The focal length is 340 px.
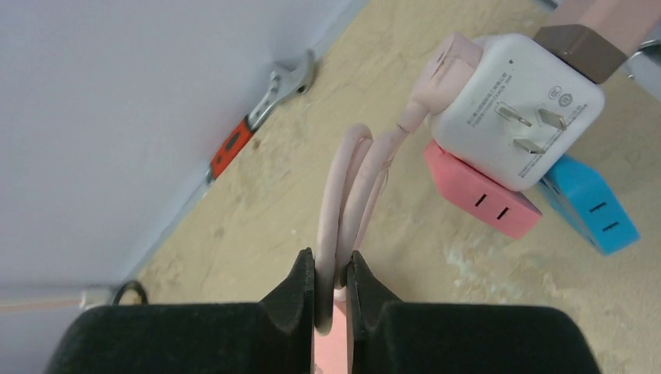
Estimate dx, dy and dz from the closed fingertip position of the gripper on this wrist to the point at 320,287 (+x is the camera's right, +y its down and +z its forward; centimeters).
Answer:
(-0.3, 0.0, -5.4)

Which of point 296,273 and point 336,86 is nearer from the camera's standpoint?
point 296,273

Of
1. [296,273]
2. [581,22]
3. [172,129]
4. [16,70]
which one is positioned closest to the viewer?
[296,273]

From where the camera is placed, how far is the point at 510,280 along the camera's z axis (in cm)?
23.0

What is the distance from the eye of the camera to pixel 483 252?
0.24m

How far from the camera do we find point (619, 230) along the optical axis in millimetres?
144

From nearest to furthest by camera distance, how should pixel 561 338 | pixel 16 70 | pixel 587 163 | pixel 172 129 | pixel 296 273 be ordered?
pixel 561 338
pixel 296 273
pixel 587 163
pixel 16 70
pixel 172 129

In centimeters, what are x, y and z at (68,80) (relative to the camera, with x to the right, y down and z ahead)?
(-26.2, -10.9, 32.7)

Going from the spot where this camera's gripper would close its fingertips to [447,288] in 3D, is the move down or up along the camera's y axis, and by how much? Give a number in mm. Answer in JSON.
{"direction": "down", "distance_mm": 47}

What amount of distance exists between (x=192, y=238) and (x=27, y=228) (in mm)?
217

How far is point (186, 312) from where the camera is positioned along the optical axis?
1.32 inches

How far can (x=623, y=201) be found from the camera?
199 mm

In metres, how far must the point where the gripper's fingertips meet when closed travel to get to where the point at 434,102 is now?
0.08

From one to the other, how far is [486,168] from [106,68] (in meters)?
0.36

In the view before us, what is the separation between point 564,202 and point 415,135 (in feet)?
0.48

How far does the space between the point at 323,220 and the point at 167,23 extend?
1.021ft

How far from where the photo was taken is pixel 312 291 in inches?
3.58

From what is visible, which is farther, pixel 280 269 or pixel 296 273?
pixel 280 269

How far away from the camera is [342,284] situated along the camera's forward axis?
9.6 cm

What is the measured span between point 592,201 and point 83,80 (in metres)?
0.42

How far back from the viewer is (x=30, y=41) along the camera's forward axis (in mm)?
289

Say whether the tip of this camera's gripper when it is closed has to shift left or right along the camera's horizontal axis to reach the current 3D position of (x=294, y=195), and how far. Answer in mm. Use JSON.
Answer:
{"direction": "left", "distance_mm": 44}

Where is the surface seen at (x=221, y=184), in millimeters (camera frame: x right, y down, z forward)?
(-154, -10, 452)

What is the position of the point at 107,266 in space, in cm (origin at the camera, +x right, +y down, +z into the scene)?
(-40.8, 13.2, 59.5)

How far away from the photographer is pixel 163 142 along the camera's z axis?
43.4cm

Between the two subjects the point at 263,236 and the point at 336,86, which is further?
the point at 263,236

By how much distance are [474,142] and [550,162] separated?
3.2 cm
